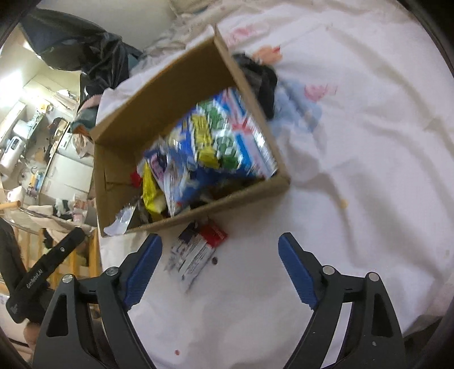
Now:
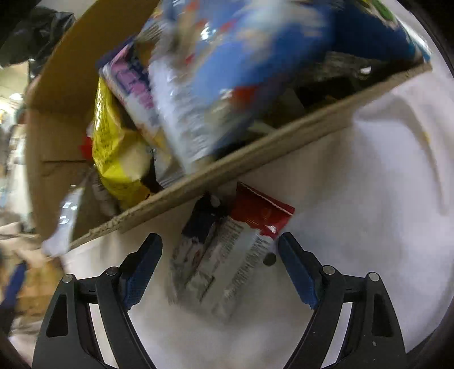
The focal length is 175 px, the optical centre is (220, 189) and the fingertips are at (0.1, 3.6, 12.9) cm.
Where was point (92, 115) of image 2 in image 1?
[139, 156]
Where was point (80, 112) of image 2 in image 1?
[131, 150]
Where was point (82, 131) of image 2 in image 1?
[133, 166]
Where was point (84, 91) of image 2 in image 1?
[136, 137]
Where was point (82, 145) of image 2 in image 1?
[132, 174]
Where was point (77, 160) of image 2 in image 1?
[128, 184]
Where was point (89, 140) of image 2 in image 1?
[138, 175]
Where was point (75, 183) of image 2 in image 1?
[130, 203]
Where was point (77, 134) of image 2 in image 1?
[129, 166]
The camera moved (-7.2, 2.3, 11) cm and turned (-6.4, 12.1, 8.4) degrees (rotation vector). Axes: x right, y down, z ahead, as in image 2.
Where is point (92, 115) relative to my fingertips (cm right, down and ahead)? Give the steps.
Same point in image 1: (139, 156)
Lens distortion: too large to triangulate
Depth by eye ≈ 17.9 cm
Right of the camera ≈ -17.7 cm
Down from the camera ≈ -10.3 cm
Offset = (right, down, depth) − fingertips = (-17.7, -10.3, 17.9) − (0.1, 3.6, 12.9) = (-17.8, -13.9, 5.0) cm
Between the fingers? no
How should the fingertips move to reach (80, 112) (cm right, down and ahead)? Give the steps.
Same point in image 1: (131, 150)
Lens distortion: too large to triangulate
Depth by eye ≈ 16.9 cm
Right of the camera ≈ -19.6 cm
Down from the camera ≈ -10.7 cm
Offset = (right, down, depth) − fingertips = (-19.6, -10.7, 16.9) − (0.1, 3.6, 12.9) = (-19.7, -14.3, 4.0) cm
Between the fingers? no
